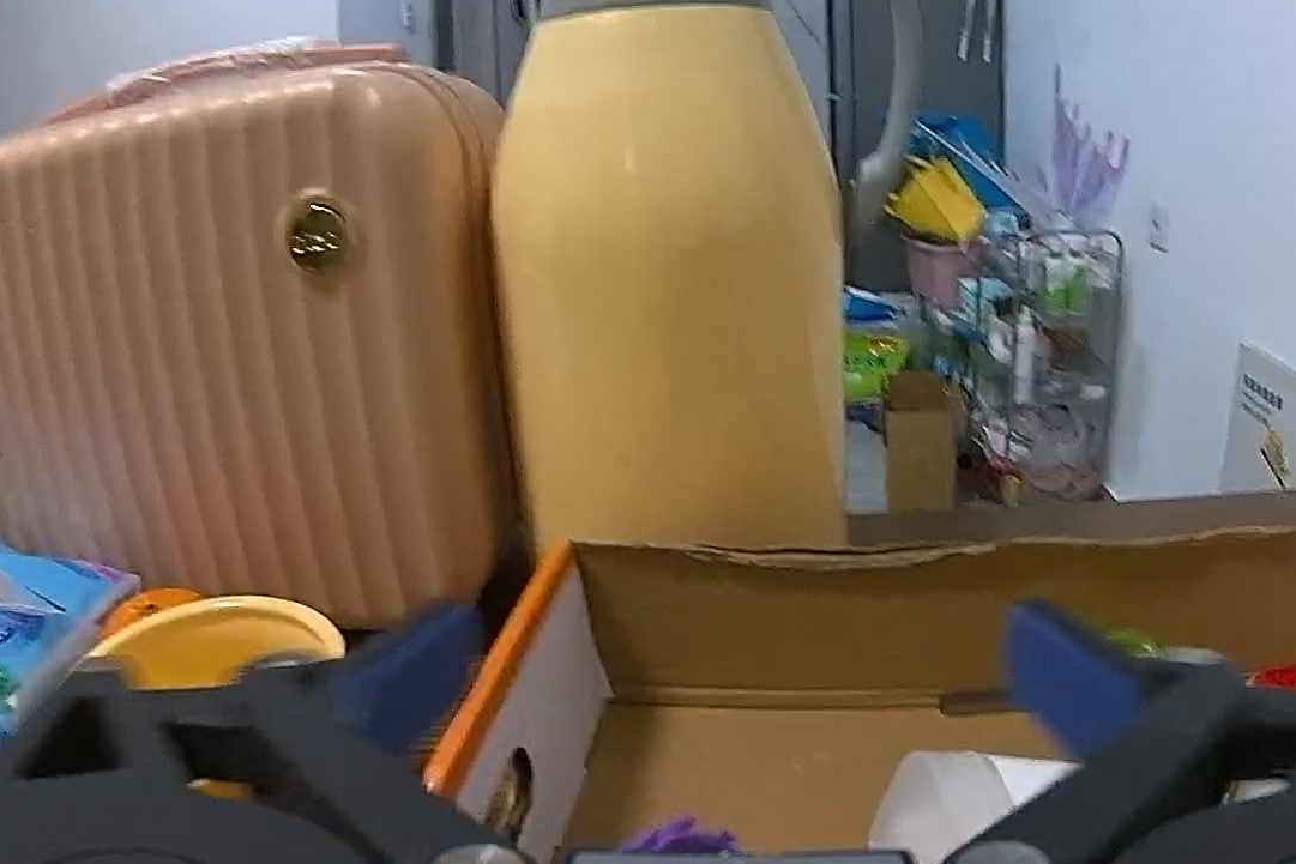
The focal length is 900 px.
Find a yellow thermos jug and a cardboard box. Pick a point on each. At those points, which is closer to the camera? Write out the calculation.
Yellow thermos jug: pixel (663, 174), depth ≈ 29.6 cm
Cardboard box: pixel (923, 406), depth ≈ 202.9 cm
Compare the depths: 29.6 < 202.9
Closer: yellow thermos jug
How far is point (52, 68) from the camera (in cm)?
219.6
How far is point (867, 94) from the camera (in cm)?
272.2
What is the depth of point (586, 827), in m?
0.26
